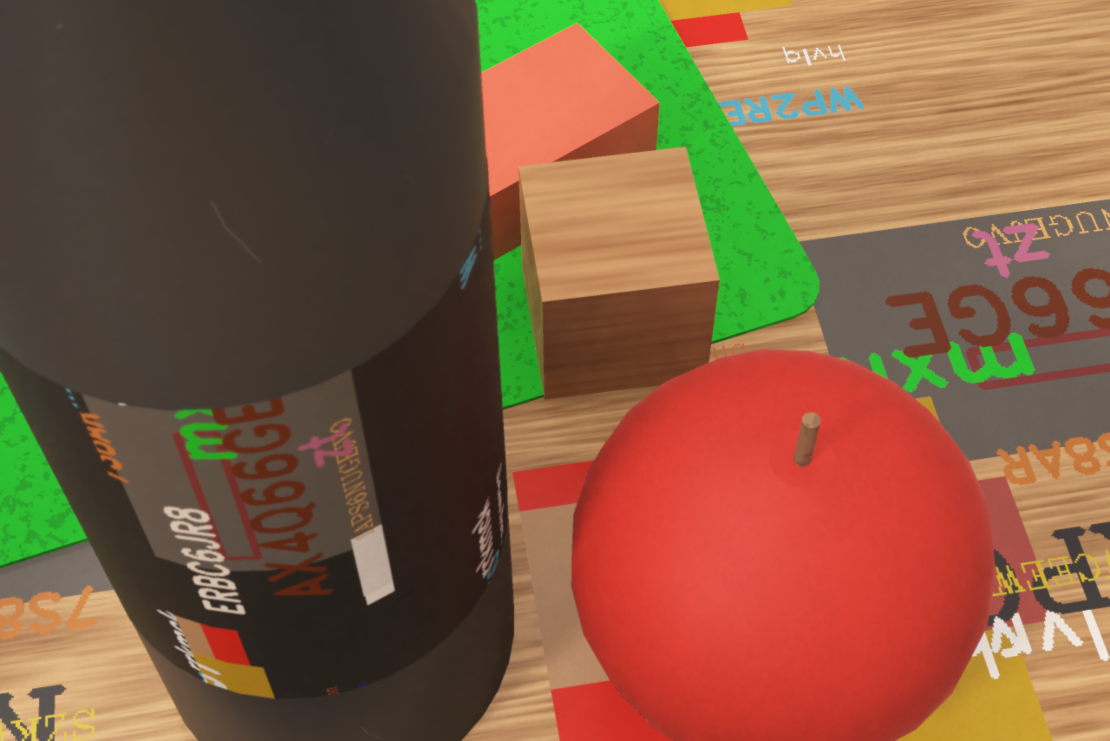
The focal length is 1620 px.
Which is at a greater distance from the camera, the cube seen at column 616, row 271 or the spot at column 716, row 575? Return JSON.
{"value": "cube seen at column 616, row 271"}
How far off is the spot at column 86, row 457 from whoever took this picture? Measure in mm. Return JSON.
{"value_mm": 179}
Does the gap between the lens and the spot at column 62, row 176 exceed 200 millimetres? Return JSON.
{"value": false}
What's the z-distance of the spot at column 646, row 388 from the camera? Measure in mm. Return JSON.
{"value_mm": 303}
